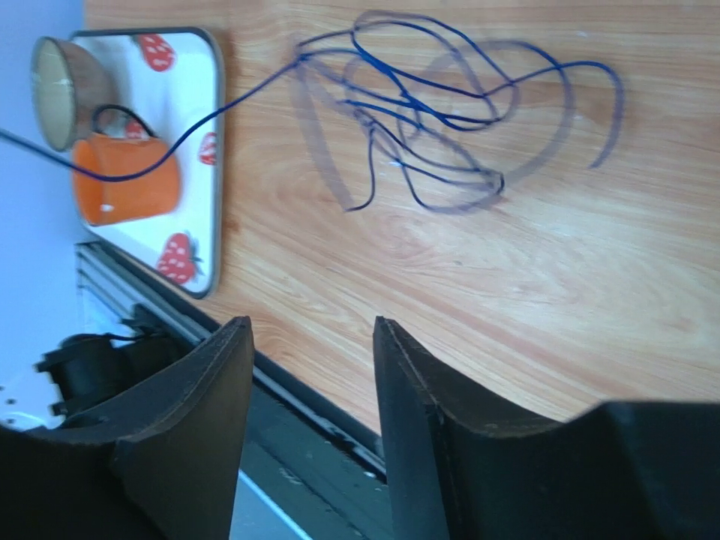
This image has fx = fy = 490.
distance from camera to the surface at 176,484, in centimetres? 6.3 cm.
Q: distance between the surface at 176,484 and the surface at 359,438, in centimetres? 37.7 cm.
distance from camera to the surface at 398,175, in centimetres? 33.5 cm.
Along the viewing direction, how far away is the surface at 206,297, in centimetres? 49.4 cm.
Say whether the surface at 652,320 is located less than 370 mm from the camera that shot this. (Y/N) Y.
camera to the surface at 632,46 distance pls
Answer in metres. 0.239 m.
